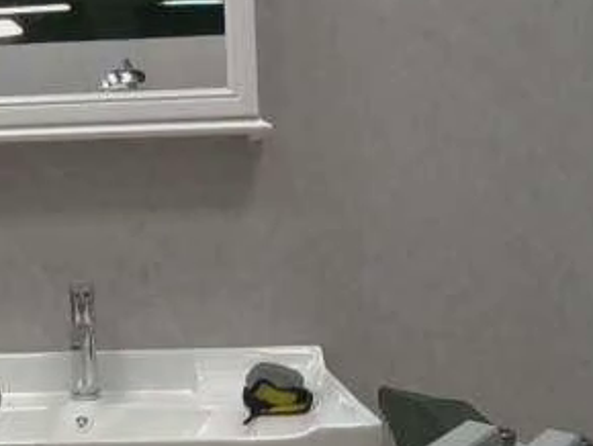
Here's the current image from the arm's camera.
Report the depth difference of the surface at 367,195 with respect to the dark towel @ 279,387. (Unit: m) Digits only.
0.24
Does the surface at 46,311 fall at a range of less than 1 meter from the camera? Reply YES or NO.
NO
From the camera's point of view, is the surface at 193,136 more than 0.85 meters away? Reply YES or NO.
YES
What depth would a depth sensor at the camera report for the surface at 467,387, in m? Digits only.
1.45
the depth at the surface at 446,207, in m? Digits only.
1.46
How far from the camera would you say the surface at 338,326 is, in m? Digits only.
1.43
